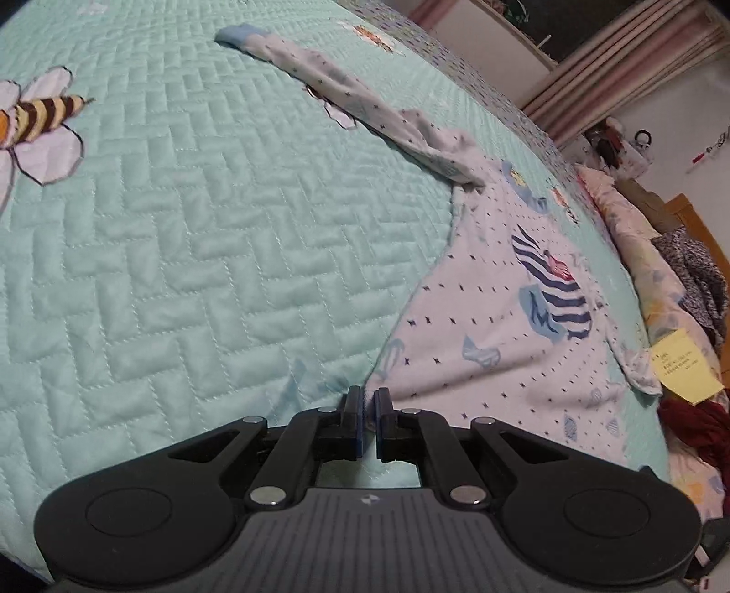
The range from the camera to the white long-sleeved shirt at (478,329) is 23.1 centimetres.
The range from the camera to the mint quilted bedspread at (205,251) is 14.8 centimetres.
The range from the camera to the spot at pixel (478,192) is 34.1 centimetres.
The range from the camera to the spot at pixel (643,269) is 87.4 centimetres.
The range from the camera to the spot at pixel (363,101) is 27.4 centimetres.
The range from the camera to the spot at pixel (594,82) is 154.0 centimetres.
